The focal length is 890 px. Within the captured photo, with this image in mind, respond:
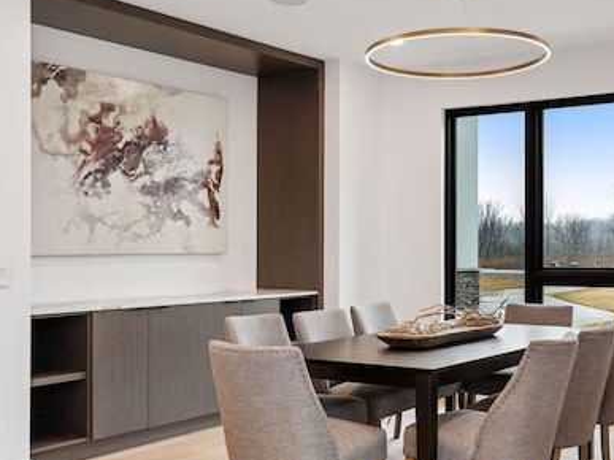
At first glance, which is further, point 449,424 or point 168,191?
point 168,191

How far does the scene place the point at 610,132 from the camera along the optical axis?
20.2 ft

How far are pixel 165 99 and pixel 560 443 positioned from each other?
3639mm

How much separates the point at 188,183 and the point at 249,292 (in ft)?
2.93

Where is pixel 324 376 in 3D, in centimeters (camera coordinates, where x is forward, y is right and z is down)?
(361, 7, 60)

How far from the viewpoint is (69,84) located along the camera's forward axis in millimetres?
5457

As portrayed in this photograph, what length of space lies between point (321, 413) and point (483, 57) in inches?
166

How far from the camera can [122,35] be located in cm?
567

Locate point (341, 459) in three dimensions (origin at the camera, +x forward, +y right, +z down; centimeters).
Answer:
(324, 13, 85)

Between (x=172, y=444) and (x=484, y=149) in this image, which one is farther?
(x=484, y=149)

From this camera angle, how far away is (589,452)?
448 cm

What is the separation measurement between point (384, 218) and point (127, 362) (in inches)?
109

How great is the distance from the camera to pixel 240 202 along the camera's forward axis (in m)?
6.77

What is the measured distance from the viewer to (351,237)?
6779 millimetres

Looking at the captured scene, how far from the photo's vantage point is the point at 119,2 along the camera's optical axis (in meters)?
5.18

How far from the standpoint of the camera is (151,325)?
524 cm

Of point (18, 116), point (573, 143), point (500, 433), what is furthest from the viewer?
point (573, 143)

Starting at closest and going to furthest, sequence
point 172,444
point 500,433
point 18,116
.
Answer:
point 500,433
point 18,116
point 172,444

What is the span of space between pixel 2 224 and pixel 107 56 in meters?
1.75

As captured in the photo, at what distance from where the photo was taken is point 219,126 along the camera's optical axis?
6.51 metres

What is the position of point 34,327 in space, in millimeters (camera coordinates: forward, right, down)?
(5165, -1548, 558)

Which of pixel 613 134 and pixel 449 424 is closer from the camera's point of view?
pixel 449 424

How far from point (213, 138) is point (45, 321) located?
1937mm
